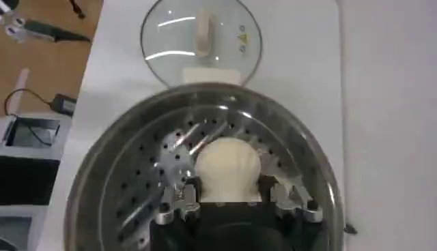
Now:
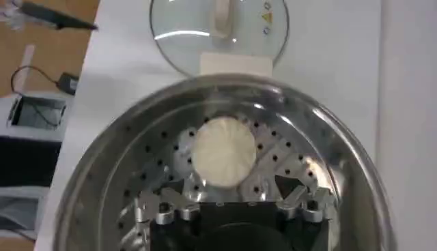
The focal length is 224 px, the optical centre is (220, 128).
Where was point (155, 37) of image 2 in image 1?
[145, 58]
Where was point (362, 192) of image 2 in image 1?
[316, 171]
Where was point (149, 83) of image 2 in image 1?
[141, 97]
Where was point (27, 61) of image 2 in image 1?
[21, 85]
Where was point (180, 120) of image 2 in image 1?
[168, 123]
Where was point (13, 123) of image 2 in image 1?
[7, 144]
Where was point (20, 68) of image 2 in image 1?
[13, 92]
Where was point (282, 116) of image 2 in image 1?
[253, 117]
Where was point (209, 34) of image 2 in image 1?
[193, 54]
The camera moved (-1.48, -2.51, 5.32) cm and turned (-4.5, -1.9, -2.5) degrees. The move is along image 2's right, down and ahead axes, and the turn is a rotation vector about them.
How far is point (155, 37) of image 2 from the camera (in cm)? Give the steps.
Same point in image 1: (145, 58)
Lens distortion: small
Without the rotation = (145, 58) rotated by (4.5, 1.9, 2.5) degrees = (155, 36)
Disparity in y = 36 - 37 = -1 px, too small to triangulate
Depth by eye ~ 44.4 cm
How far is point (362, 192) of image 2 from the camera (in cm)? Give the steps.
Same point in image 1: (316, 171)
Lens distortion: small
Without the rotation = (316, 171) rotated by (4.5, 1.9, 2.5) degrees = (322, 158)
Disparity in x = 322 - 362 = -40 px
Pixels from centre = 322 - 220 = 102 px
Depth = (focal length * move right - pixels from centre * move ahead) / disparity = (224 * (-1.48) - 102 * 5.32) / (-40) = (-331.52 - 542.64) / (-40) = -874.16 / (-40) = 21.9 cm
